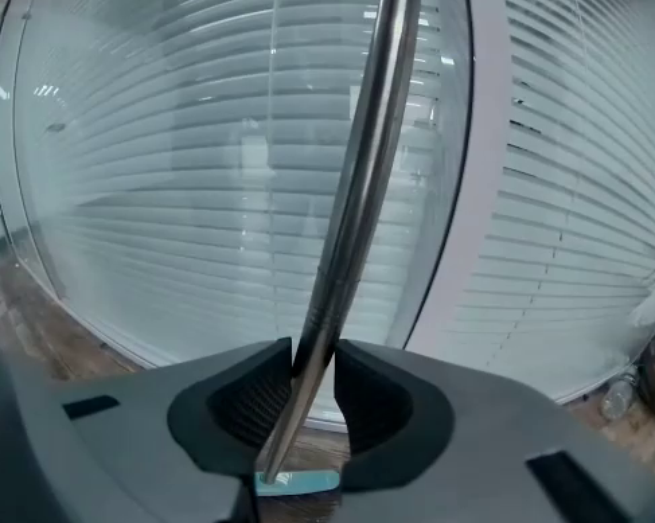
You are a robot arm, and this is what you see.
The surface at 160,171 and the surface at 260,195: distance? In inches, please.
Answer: 5.2 inches
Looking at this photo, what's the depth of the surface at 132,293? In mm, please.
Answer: The surface at 132,293 sits about 288 millimetres away.
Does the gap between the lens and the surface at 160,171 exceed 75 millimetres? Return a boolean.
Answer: True
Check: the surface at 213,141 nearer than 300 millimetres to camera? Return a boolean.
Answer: True
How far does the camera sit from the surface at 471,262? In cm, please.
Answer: About 17.8 centimetres from the camera.
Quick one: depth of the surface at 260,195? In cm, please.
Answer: Depth: 18.4 centimetres.
